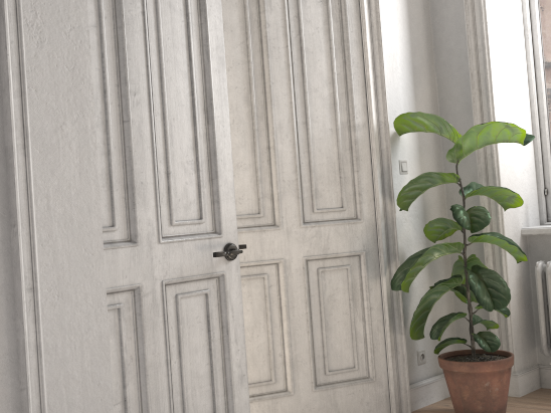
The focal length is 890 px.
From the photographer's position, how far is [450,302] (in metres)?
5.39

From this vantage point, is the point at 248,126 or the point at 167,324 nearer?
the point at 167,324

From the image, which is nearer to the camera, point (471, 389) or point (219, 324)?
point (219, 324)

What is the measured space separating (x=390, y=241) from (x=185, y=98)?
1.59 meters

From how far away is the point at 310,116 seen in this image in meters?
4.75

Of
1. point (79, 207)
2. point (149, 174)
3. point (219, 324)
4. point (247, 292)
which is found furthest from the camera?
point (247, 292)

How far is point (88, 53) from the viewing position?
11.4 ft

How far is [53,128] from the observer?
10.9 feet

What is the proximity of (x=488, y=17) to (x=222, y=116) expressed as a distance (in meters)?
1.98

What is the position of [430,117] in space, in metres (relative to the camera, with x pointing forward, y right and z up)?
(4.85, 0.84, 0.49)

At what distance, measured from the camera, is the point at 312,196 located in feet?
15.5

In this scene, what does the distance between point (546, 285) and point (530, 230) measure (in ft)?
1.08

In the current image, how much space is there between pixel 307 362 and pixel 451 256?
1258mm

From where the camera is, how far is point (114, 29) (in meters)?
3.61

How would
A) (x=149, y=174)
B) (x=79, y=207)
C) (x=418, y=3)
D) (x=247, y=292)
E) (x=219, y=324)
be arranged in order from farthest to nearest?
(x=418, y=3) → (x=247, y=292) → (x=219, y=324) → (x=149, y=174) → (x=79, y=207)

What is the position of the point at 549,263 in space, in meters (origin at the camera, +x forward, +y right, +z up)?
(5.12, 1.54, -0.32)

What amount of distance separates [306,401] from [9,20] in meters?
2.50

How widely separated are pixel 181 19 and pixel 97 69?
551 millimetres

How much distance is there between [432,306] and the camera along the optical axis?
4.85 metres

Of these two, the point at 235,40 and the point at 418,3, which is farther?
the point at 418,3

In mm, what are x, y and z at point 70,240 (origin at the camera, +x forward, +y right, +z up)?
(3358, -776, -129)

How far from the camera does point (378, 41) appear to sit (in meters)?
4.92

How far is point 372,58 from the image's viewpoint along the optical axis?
4.91 meters
